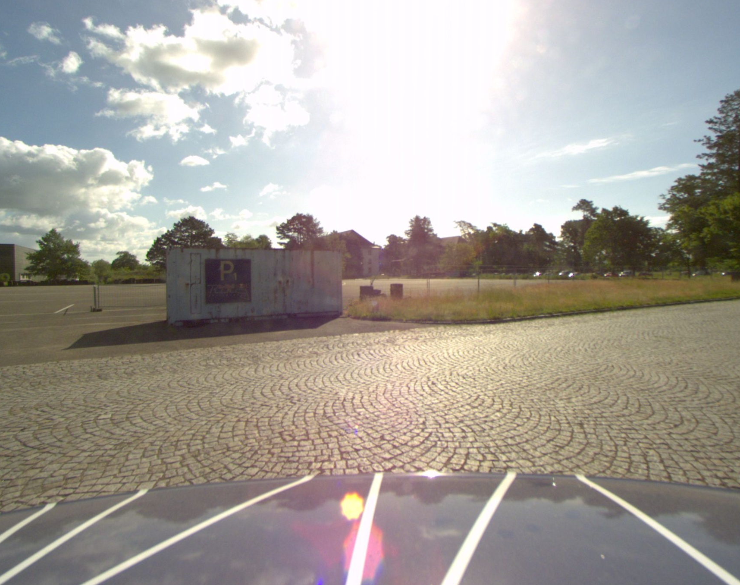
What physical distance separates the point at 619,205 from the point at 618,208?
0.45 metres

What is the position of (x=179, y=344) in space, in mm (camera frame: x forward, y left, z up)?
(10142, 4817, -1315)

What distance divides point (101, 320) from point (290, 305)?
24.8 feet

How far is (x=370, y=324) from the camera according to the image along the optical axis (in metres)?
13.8

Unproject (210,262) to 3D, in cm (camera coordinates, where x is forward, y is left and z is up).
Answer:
(1312, 527, 101)

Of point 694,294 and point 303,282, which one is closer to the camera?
point 303,282

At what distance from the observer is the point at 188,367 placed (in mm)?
7833

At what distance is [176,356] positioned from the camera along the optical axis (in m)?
8.98

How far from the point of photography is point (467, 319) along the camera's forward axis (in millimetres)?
13817

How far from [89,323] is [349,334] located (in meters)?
10.3

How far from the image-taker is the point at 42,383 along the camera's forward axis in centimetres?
691

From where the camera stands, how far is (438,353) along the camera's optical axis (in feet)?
28.7

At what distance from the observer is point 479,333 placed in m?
12.1

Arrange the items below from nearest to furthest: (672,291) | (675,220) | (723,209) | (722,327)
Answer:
(722,327)
(672,291)
(723,209)
(675,220)

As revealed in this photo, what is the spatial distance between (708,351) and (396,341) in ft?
23.1

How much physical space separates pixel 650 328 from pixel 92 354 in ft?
50.2

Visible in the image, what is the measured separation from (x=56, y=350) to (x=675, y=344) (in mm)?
14967

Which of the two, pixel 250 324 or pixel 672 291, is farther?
pixel 672 291

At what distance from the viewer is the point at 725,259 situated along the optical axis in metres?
46.4

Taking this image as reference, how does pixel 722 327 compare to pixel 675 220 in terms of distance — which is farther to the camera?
pixel 675 220

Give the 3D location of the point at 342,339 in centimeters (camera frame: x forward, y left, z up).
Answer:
(1090, 76, -128)

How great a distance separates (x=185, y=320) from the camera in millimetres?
12848

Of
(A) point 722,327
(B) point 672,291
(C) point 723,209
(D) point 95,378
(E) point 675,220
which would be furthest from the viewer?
(E) point 675,220
